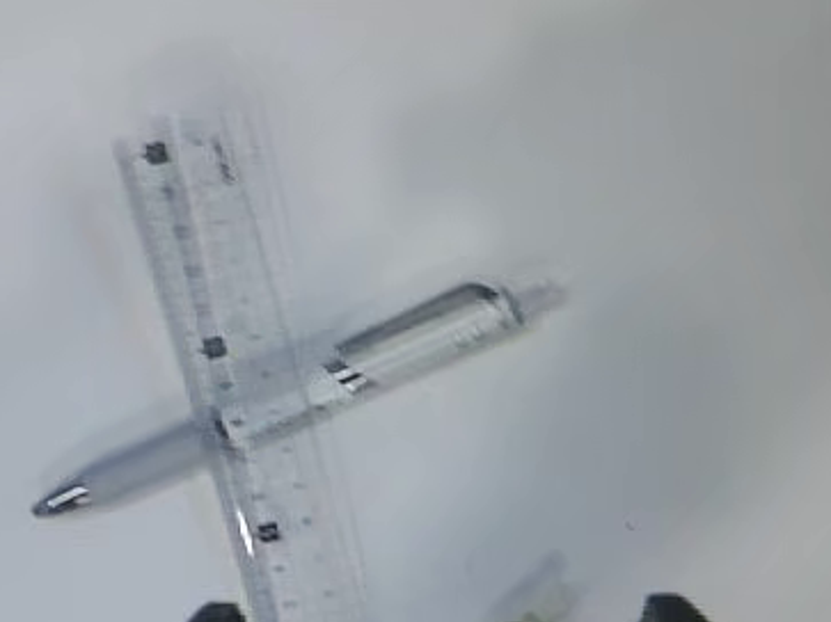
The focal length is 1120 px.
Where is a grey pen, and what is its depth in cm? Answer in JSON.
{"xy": [468, 319], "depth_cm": 29.7}
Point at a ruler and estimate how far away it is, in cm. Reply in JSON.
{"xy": [202, 204], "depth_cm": 29.7}
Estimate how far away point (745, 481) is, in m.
0.304
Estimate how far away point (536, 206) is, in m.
0.304
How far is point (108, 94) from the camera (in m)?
0.303
